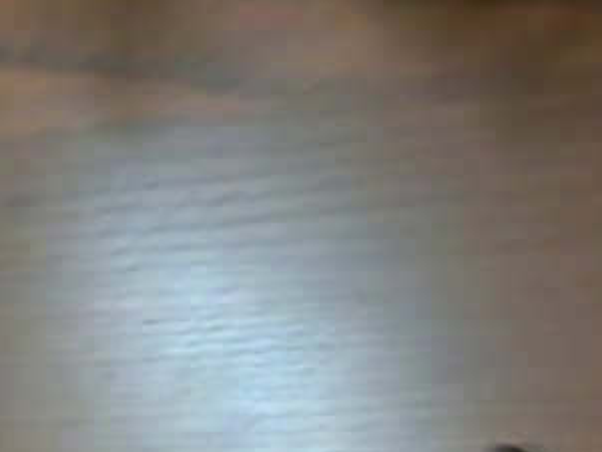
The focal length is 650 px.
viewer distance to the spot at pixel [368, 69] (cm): 13.9
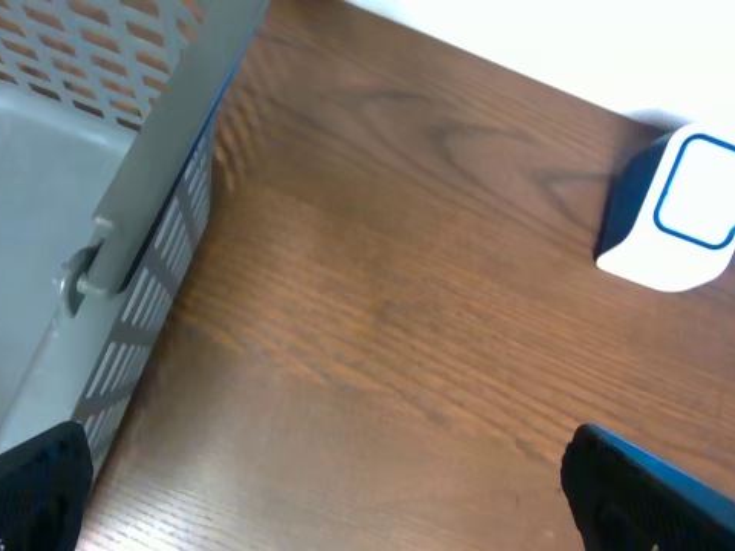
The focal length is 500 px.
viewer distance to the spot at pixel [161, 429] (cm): 38.2
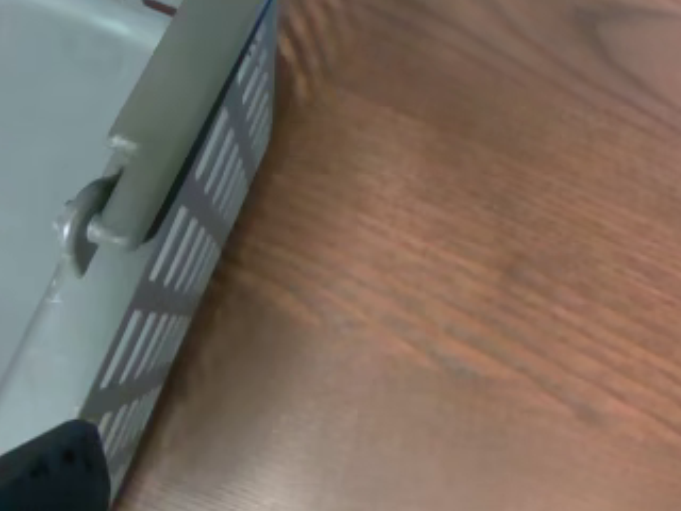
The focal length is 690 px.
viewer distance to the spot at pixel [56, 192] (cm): 41.3
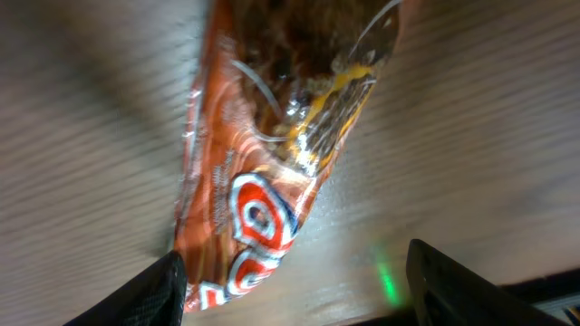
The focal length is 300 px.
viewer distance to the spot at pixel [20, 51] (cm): 6.8
